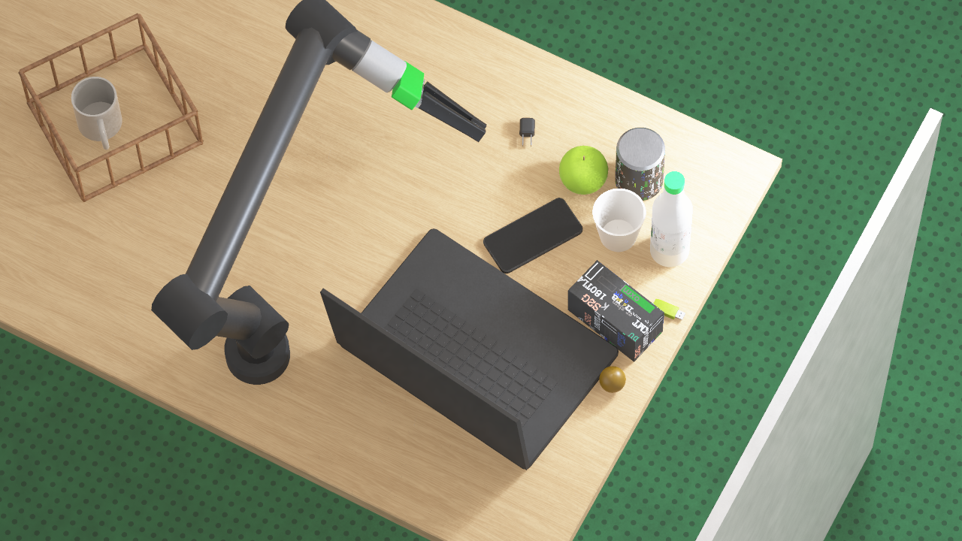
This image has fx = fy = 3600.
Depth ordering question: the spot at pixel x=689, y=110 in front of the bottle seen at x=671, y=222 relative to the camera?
Nope
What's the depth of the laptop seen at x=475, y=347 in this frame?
5.40m
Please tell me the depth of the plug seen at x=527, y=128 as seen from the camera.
5.55m
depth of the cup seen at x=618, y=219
5.50m
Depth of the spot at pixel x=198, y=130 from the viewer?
5.53m
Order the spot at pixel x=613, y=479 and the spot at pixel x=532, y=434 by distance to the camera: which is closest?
The spot at pixel x=532, y=434
